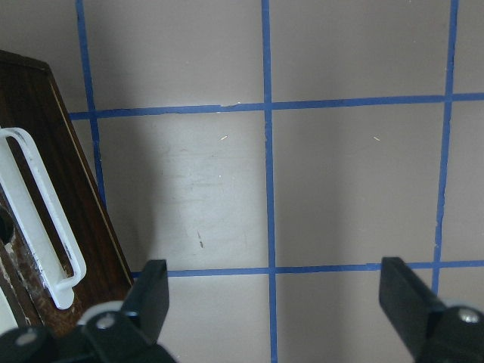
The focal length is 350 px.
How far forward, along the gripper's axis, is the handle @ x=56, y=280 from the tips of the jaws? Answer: 163mm
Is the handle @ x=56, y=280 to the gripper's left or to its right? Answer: Left
